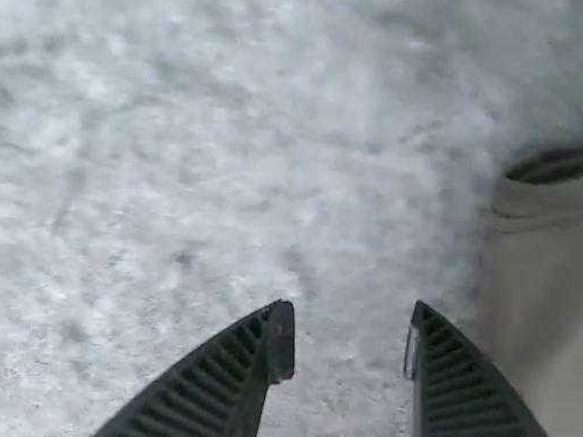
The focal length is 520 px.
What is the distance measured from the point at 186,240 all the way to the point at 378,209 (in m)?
0.07

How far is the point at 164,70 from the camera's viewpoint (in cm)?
16.6

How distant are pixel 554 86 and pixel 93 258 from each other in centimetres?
17.1

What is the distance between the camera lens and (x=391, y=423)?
22.8 cm

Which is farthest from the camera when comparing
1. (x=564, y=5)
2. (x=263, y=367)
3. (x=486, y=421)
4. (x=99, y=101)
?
(x=99, y=101)

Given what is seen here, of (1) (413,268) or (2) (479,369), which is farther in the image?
(1) (413,268)

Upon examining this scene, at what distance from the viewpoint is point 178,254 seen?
0.647ft

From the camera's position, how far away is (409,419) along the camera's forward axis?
226mm

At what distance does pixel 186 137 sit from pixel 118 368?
0.11 m

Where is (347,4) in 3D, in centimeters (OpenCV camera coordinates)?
(1.6, -6.2, 15.1)

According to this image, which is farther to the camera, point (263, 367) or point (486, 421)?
point (263, 367)

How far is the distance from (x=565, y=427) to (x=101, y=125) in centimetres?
20.6

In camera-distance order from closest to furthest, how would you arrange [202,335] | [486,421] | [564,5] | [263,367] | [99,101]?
[486,421] → [263,367] → [564,5] → [99,101] → [202,335]

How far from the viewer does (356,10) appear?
0.15 m

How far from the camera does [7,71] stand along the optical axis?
0.566ft

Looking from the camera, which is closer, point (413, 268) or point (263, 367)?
point (263, 367)

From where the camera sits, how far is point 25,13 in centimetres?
16.4

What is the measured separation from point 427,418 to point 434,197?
0.10 metres

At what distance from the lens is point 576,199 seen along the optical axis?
143 mm

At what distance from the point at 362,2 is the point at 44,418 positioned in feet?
0.74

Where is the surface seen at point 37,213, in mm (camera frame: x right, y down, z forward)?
(-92, -2, 196)

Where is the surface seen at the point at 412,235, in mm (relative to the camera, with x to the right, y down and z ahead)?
(43, 6, 182)

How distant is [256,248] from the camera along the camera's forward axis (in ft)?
0.63
